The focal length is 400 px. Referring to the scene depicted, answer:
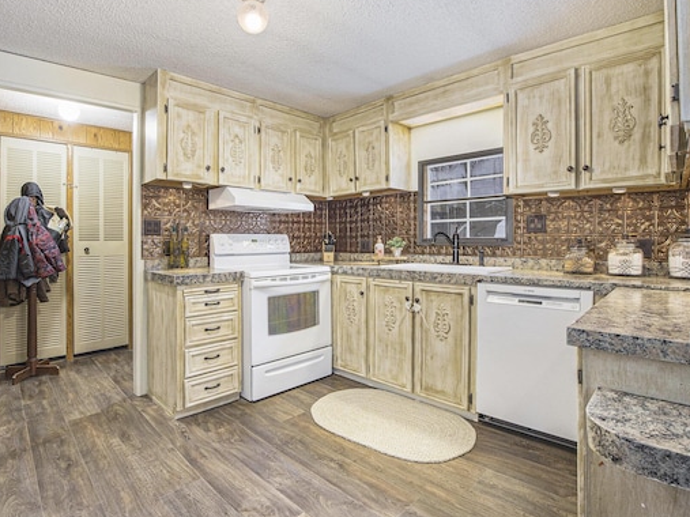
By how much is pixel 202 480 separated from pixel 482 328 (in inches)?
68.8

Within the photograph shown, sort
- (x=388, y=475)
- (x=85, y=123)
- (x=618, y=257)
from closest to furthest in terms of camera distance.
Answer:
(x=388, y=475)
(x=618, y=257)
(x=85, y=123)

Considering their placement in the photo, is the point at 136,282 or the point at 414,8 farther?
the point at 136,282

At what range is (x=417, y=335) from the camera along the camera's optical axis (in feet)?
9.22

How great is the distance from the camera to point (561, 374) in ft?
7.14

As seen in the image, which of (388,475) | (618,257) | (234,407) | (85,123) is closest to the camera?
(388,475)

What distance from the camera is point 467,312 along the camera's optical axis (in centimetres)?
254

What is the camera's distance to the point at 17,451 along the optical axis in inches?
88.2

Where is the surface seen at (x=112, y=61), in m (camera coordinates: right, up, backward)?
(-1.56, 1.32, -2.61)

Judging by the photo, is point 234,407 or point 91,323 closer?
point 234,407

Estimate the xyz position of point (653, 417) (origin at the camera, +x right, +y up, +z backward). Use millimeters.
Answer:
(691, -354, -902)

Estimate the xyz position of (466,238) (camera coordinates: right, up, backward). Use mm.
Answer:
(1006, 167, -3297)

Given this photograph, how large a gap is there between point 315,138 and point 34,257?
2.63m

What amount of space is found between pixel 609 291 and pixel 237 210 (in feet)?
9.22

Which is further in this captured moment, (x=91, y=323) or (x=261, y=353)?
(x=91, y=323)

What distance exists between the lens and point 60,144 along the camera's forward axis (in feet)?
12.3

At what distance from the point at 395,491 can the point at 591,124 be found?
89.6 inches

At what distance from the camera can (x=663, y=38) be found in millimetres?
2047

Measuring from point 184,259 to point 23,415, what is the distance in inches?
57.4

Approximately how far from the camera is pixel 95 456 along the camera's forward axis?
217cm

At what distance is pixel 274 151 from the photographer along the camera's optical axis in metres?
3.46

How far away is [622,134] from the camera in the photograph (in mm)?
2228

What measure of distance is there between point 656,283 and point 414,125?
223 centimetres
